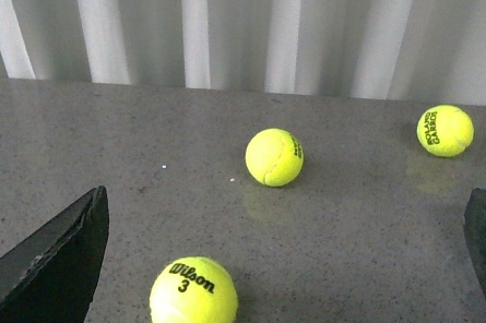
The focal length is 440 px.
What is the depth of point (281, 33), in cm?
66.8
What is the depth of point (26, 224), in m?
0.453
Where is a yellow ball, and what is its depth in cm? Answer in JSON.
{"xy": [193, 301], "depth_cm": 32.2}
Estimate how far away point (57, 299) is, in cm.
7.7
